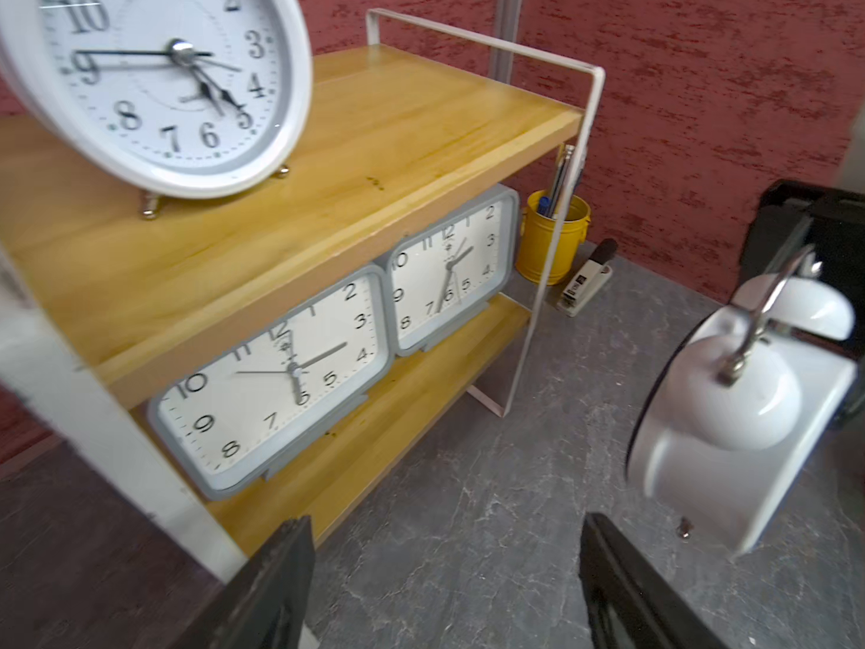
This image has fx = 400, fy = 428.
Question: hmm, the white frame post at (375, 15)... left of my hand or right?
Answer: left

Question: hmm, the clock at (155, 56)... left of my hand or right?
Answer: left

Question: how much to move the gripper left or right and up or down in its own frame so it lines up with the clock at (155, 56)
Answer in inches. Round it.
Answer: left by 4 in, up by 4 in

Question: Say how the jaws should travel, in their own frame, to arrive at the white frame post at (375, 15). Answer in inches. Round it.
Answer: left by 2 in, up by 6 in, forward by 13 in

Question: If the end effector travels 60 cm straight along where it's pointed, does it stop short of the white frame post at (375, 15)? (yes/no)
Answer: no

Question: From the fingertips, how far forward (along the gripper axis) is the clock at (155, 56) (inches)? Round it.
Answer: 3 in

